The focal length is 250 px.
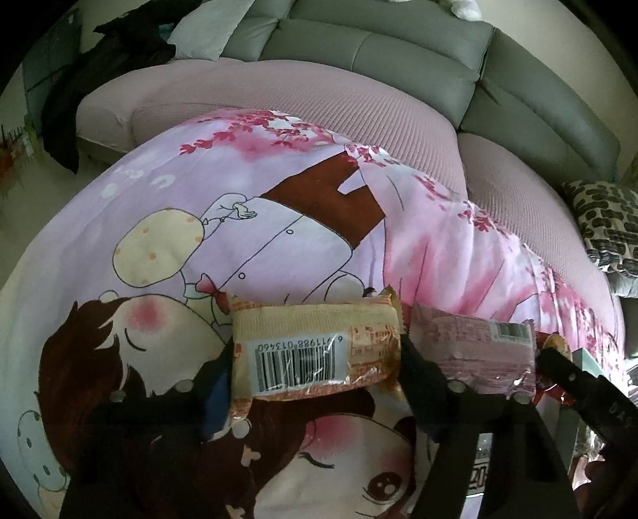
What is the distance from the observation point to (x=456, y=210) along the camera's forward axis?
223 millimetres

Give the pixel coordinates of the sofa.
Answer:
(359, 52)

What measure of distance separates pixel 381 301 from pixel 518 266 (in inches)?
8.53

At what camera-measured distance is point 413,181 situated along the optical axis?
23.2cm

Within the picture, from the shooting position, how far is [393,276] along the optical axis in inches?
6.24

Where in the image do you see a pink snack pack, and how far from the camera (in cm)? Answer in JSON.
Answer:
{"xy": [474, 351], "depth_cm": 10.9}

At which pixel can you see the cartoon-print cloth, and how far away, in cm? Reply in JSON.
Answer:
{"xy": [239, 247], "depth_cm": 14.2}

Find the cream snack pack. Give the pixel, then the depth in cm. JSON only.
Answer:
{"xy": [315, 351], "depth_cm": 9.4}

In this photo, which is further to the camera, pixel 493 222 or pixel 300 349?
pixel 493 222

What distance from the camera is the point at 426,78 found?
1.777 feet

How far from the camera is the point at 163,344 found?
108mm

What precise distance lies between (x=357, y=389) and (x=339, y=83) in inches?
23.91

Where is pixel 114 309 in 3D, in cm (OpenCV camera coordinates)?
(-12.0, 2.0, 10.7)

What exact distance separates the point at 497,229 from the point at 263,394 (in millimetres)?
297

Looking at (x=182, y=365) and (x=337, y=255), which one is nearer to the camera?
(x=182, y=365)

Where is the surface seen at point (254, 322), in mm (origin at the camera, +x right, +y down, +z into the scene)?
(-26, 19, 97)

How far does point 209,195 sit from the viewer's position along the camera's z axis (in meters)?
0.164

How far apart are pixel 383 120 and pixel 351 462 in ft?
1.482

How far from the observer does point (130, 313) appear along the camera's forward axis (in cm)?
10.9

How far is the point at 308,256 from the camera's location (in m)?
0.150

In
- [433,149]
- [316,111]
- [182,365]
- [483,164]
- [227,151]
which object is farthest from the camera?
[483,164]
